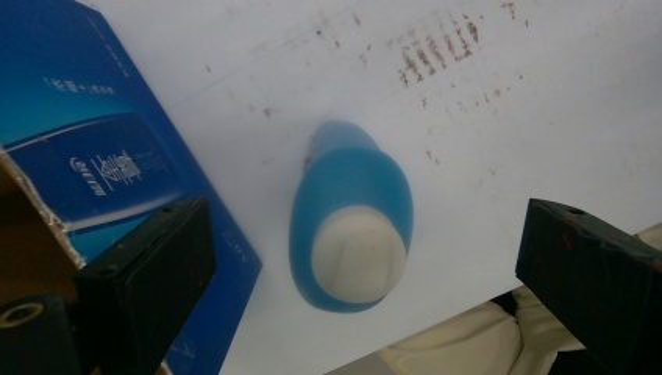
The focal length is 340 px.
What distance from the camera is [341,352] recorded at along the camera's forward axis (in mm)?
343

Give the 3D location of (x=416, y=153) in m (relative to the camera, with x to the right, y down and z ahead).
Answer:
(0.077, -0.031, 0.309)

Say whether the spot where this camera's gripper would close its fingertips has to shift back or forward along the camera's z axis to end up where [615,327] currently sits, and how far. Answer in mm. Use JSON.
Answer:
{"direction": "back", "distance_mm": 46}

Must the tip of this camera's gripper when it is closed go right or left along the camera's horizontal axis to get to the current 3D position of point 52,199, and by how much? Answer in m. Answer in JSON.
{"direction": "left", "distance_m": 0.124}

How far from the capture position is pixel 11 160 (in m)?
0.129

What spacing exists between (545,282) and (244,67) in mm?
254

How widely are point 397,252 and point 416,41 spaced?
0.737ft

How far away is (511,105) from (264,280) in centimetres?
27.9

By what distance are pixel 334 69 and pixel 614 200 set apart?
0.306 m

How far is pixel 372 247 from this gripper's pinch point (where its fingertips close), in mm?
17

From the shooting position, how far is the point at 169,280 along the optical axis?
76 mm

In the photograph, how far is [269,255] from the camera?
0.313 meters

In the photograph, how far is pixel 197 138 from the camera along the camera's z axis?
281mm

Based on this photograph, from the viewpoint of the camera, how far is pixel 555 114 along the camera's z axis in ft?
1.021

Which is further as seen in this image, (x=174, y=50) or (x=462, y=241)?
(x=462, y=241)

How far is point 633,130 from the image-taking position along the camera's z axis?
323 millimetres

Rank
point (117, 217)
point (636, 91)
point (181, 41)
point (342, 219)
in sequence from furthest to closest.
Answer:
point (636, 91) → point (181, 41) → point (117, 217) → point (342, 219)

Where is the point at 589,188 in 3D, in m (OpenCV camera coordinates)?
(0.252, 0.000, 0.329)

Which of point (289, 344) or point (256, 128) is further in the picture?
point (289, 344)

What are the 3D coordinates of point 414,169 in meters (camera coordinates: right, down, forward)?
(0.077, -0.017, 0.312)

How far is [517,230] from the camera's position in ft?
1.094

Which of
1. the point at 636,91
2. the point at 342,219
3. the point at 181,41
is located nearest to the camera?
the point at 342,219

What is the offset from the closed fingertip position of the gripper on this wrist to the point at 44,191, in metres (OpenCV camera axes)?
(-0.125, -0.006, 0.022)

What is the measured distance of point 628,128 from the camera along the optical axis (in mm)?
322

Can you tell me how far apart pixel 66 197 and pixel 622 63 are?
0.428 metres

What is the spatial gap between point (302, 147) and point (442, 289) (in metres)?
0.197

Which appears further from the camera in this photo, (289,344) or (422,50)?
(289,344)
